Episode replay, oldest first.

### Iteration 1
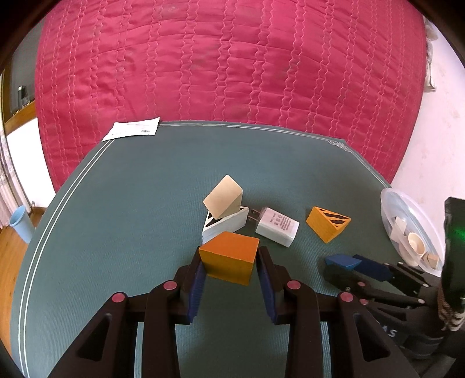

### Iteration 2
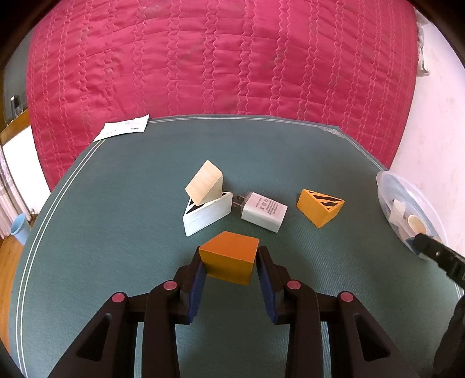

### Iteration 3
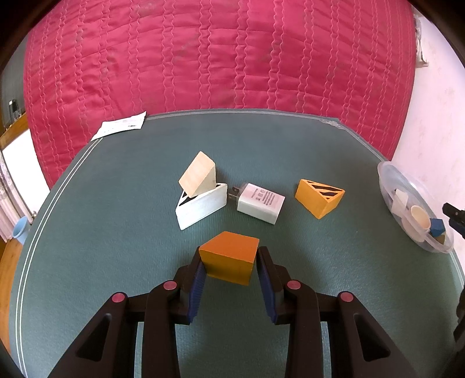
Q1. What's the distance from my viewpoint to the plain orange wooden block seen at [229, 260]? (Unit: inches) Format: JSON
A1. {"result_in": 3.9}

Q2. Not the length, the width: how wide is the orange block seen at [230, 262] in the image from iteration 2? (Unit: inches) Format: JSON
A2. {"result_in": 1.3}

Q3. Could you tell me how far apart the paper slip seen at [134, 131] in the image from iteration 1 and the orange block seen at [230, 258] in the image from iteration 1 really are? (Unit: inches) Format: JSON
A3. {"result_in": 16.9}

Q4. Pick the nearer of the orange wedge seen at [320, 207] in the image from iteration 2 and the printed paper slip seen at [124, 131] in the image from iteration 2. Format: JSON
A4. {"result": "orange wedge"}

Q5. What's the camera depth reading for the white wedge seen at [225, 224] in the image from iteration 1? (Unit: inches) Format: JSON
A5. {"result_in": 7.0}

